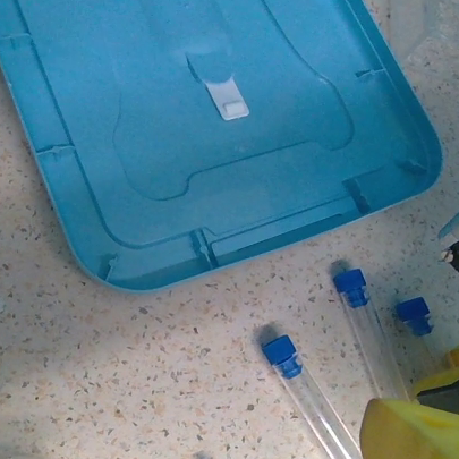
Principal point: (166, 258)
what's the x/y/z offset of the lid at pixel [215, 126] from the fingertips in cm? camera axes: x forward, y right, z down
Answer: [17.0, 2.8, -11.3]
